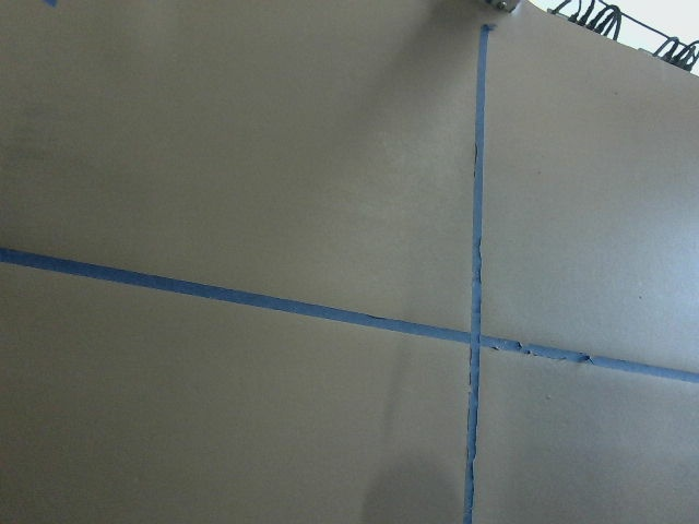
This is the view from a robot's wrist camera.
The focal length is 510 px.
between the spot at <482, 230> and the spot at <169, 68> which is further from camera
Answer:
The spot at <482, 230>.
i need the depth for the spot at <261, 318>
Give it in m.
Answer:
0.399 metres.
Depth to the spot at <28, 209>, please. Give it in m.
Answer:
0.363 metres.
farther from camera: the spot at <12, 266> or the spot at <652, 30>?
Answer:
The spot at <652, 30>.
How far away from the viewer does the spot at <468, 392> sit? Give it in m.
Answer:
0.443 metres.
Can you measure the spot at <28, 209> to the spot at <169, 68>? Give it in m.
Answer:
0.160 metres.
